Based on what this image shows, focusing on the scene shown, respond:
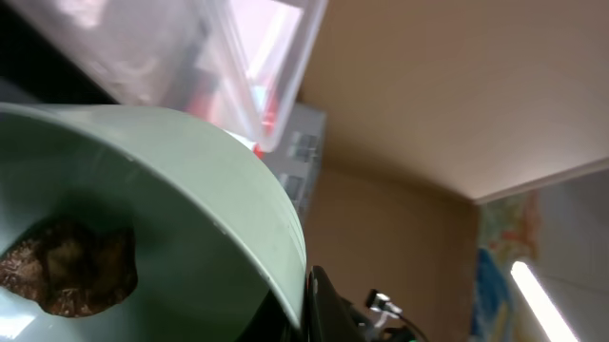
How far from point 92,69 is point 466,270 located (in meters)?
1.158

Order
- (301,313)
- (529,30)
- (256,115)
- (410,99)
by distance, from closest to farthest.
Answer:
(301,313) < (256,115) < (529,30) < (410,99)

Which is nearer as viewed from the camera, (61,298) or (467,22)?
(61,298)

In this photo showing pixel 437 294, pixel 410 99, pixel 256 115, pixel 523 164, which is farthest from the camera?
pixel 437 294

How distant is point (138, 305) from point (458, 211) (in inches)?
45.56

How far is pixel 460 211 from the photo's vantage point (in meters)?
1.100

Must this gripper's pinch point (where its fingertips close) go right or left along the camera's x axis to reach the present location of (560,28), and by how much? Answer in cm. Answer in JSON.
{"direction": "right", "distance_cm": 36.0}

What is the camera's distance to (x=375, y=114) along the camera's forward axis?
757 mm

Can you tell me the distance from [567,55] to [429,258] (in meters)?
0.764

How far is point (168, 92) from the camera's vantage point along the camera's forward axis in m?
0.228

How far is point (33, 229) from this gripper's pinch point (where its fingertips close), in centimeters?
9.5

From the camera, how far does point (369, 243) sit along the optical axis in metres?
1.096

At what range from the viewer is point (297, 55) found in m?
0.239

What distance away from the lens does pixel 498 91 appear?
0.577 m

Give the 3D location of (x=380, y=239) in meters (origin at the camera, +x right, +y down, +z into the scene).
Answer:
(0.268, 0.241, 1.097)

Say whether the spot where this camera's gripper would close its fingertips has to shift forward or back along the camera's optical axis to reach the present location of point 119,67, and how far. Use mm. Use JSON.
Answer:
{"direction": "forward", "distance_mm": 95}

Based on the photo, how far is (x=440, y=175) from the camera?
3.112 feet

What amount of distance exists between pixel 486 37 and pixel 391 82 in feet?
0.632

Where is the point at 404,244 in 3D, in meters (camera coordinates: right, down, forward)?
(0.353, 0.255, 1.085)

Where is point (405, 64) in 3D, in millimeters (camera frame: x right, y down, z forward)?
(191, -205, 581)

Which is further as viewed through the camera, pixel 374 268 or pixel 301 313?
pixel 374 268

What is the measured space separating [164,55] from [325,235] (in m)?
0.955

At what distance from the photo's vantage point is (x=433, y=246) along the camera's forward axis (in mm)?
1073

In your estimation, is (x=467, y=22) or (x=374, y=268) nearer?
(x=467, y=22)

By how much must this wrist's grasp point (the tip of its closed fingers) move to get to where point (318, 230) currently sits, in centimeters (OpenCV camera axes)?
(5.0, 17.7, 102.7)

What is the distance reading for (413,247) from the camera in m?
1.079

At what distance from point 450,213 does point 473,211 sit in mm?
79
